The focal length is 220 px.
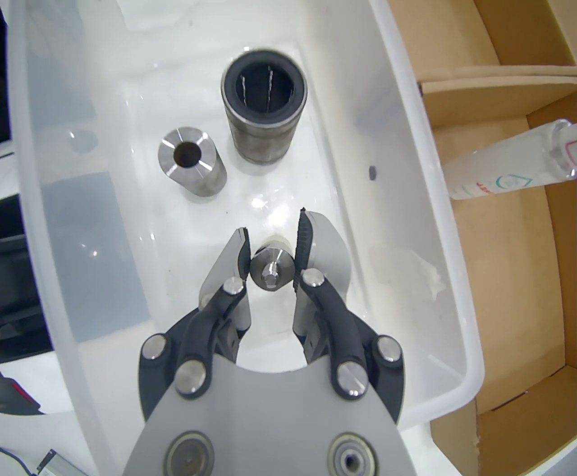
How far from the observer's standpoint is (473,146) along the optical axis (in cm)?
20.9

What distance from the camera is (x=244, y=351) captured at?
0.644 ft

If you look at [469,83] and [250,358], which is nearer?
[469,83]

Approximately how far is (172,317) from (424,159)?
220 millimetres

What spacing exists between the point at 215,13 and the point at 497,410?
472 mm

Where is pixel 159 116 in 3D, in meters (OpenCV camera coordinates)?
(-0.106, -0.104, 0.191)

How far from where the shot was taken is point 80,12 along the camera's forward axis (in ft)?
0.418

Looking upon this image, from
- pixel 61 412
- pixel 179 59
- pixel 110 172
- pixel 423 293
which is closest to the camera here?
pixel 423 293

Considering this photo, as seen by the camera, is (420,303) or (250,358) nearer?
(420,303)

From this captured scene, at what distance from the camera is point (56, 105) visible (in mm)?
114

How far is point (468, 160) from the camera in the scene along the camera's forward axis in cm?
17.2

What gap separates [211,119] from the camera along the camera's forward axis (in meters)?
0.194

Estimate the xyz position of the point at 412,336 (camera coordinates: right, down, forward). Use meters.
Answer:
(0.097, 0.075, 0.150)

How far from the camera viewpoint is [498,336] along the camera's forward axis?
210 millimetres

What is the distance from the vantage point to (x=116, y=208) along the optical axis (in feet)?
0.555

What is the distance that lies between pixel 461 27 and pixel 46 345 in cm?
83.9

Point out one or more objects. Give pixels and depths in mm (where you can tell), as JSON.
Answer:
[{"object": "short silver collet", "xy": [191, 163], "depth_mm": 158}, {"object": "white bottle", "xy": [500, 179], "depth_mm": 147}, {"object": "clear plastic bin", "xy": [451, 293]}]

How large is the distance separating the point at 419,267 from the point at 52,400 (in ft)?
2.348
